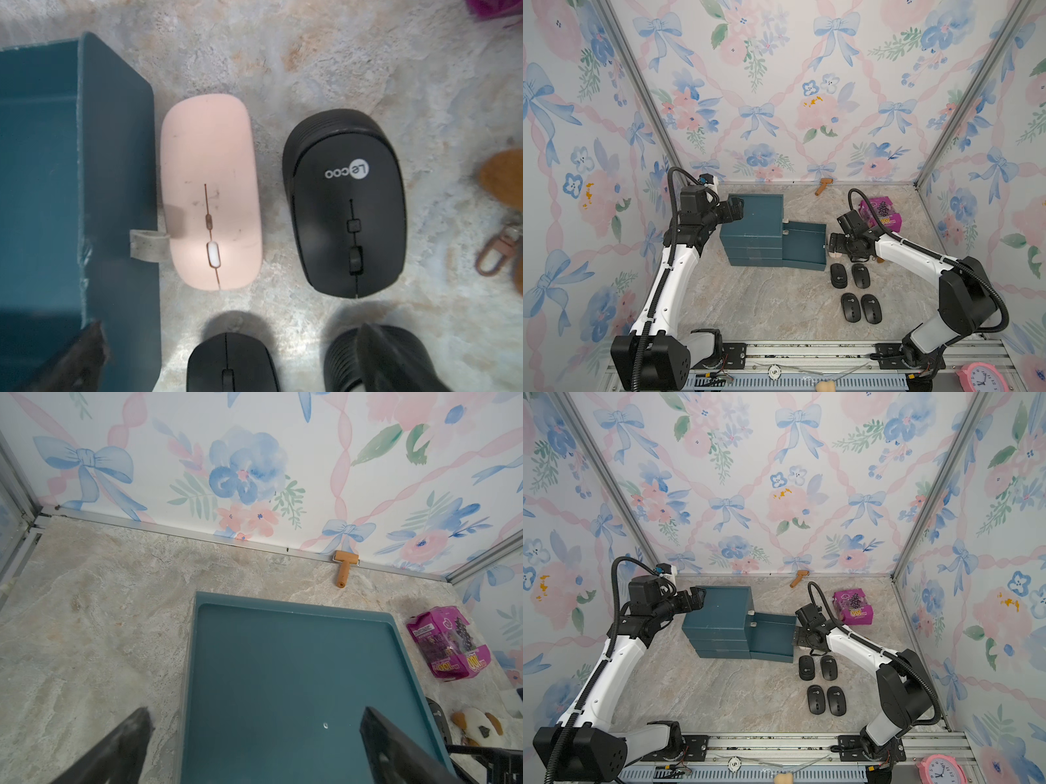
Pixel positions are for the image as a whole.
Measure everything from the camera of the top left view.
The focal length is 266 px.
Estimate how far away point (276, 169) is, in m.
0.169
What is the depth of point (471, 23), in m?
0.152
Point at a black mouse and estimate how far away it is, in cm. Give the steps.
Location: (346, 204)
Edge pixels: (291, 215), (404, 191)
Apparent size = √((404 − 291)² + (215 − 191)²) = 116 px
Actual size ≈ 5.8 cm
Depth = focal length × actual size ÷ apparent size = 266 × 5.8 ÷ 116 = 13.3 cm
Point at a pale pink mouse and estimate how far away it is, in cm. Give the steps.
Location: (210, 196)
Edge pixels: (162, 198), (258, 187)
Apparent size = √((258 − 162)² + (198 − 187)²) = 97 px
Actual size ≈ 5.7 cm
Depth = focal length × actual size ÷ apparent size = 266 × 5.7 ÷ 97 = 15.6 cm
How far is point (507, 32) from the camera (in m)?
0.150
